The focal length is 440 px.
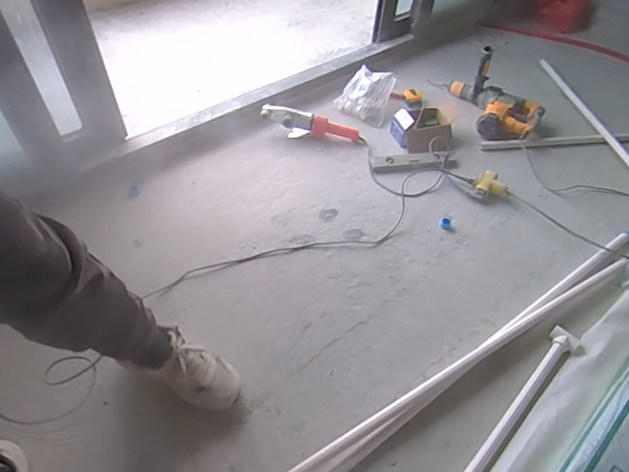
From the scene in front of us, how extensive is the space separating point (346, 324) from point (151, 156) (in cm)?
80.7

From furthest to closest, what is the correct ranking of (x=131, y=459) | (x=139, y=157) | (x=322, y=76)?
1. (x=322, y=76)
2. (x=139, y=157)
3. (x=131, y=459)

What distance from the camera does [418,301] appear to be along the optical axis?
117.4 centimetres

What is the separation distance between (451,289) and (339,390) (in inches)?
16.90

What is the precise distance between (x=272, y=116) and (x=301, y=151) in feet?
0.527

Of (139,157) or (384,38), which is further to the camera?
(384,38)

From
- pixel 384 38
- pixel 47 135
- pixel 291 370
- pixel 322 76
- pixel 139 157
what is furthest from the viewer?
pixel 384 38

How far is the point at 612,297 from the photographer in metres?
1.200

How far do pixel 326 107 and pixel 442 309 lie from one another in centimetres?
91.0

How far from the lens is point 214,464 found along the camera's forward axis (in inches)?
34.94

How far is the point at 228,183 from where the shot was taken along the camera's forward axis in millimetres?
1426

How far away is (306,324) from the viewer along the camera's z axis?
1.108 meters

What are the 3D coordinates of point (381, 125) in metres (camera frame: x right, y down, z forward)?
(0.244, -0.401, 1.608)

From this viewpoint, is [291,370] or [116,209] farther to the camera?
[116,209]

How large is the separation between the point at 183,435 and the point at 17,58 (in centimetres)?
93.6

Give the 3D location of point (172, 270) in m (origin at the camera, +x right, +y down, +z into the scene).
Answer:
(-0.381, 0.093, 1.197)

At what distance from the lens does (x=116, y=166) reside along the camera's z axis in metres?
1.342

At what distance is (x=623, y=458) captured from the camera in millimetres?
867

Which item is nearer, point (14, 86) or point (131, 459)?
point (131, 459)

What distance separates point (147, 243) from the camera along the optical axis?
4.104 ft

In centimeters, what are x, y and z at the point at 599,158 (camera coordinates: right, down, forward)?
(102.9, -27.8, 160.1)

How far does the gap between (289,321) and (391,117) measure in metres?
0.861

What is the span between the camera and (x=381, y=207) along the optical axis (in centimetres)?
136.8
